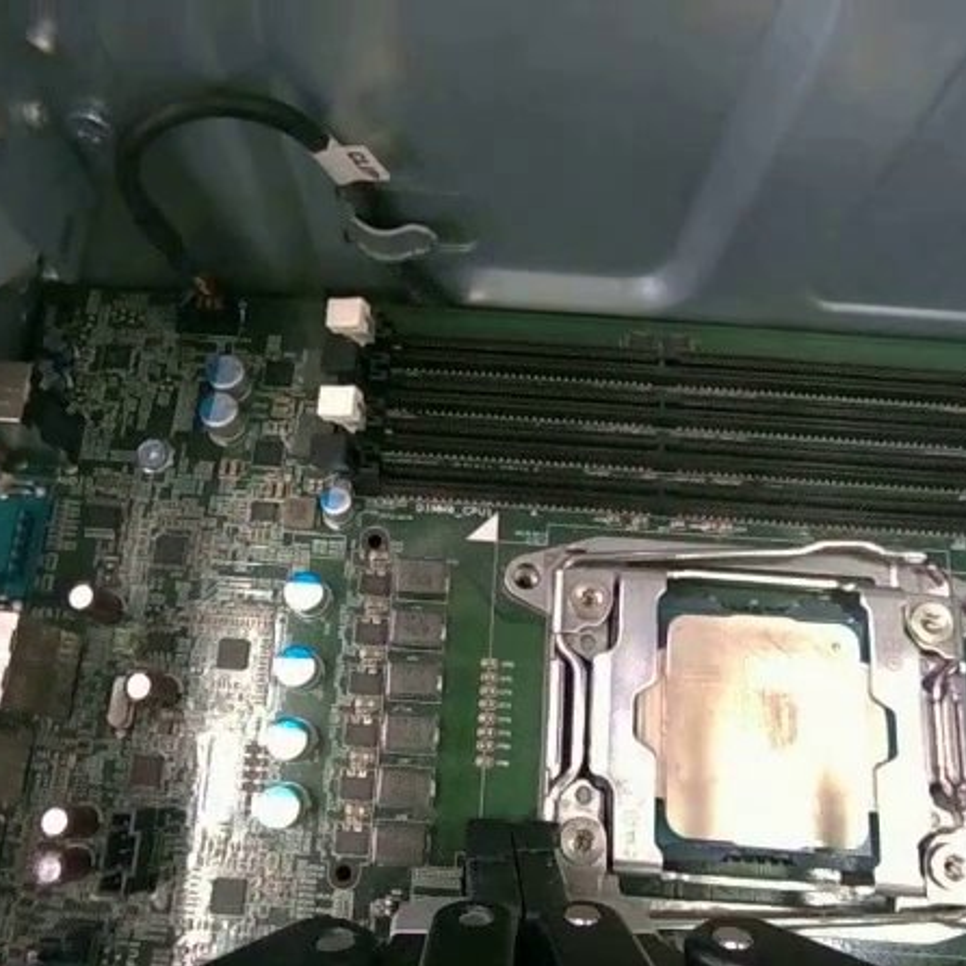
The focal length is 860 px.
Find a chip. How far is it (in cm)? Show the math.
Location: (399, 839)
Edges: (373, 843), (427, 843)
Apparent size = 427 − 373 = 54 px
True size ≈ 1.0 cm
Depth = focal length × true size ÷ apparent size = 860 × 1.0 ÷ 54 = 15.9 cm
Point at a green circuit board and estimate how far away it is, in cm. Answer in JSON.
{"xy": [202, 540], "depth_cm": 18.1}
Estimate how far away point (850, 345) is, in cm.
19.3
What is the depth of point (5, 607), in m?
0.174
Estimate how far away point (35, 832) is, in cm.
16.3
